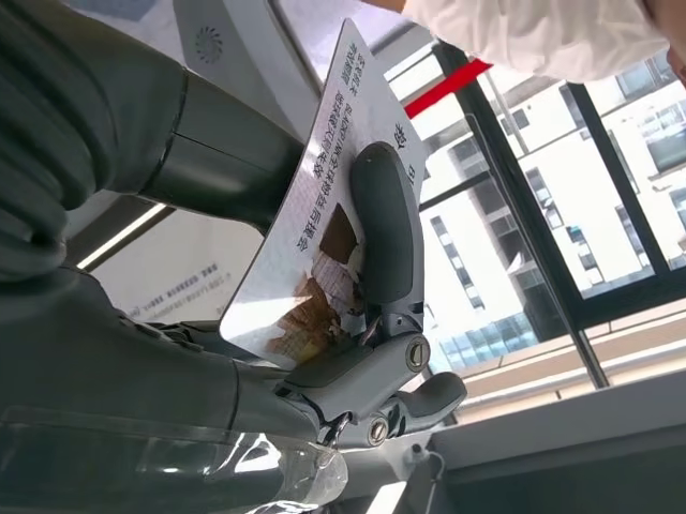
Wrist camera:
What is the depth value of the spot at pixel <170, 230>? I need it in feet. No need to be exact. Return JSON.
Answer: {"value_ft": 10}
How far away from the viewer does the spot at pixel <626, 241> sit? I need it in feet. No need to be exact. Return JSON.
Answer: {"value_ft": 8}
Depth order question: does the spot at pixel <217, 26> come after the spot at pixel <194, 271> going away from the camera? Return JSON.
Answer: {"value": false}
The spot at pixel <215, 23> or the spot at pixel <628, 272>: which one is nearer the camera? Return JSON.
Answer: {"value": "spot at pixel <215, 23>"}
